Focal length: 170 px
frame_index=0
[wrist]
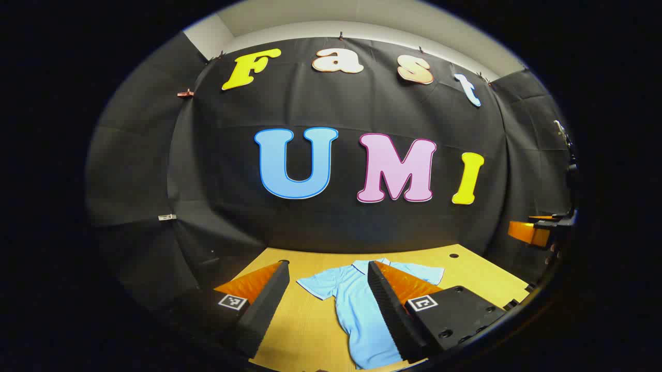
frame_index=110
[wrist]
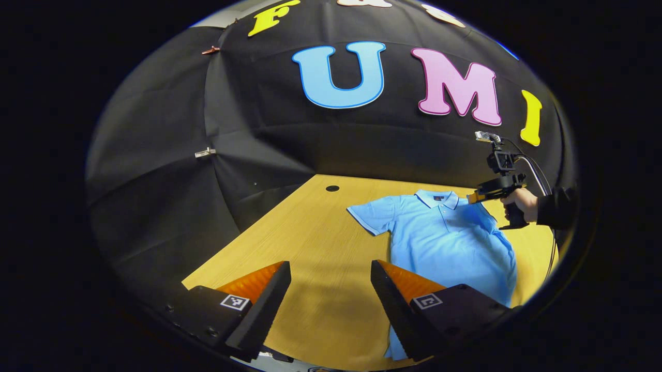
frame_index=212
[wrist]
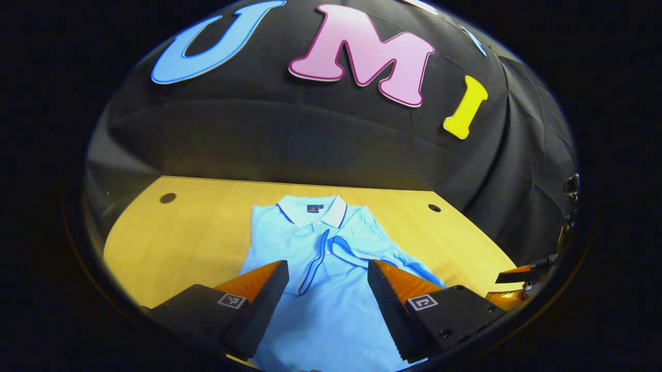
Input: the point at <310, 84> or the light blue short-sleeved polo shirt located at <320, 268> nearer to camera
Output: the light blue short-sleeved polo shirt located at <320, 268>
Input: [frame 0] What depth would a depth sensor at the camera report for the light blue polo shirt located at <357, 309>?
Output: about 0.353 meters
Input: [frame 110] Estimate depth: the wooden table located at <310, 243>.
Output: about 0.360 meters
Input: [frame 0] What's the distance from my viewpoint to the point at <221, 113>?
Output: about 0.595 meters
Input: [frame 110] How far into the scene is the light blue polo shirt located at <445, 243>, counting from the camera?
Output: about 0.299 meters
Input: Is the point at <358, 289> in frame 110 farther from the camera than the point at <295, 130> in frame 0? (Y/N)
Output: N
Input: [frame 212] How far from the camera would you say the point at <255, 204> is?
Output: about 0.343 meters
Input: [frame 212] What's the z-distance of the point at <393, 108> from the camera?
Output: about 0.353 meters
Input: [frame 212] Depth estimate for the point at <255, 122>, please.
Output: about 0.319 meters
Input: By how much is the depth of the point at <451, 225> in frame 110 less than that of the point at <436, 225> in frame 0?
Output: 0.336 meters
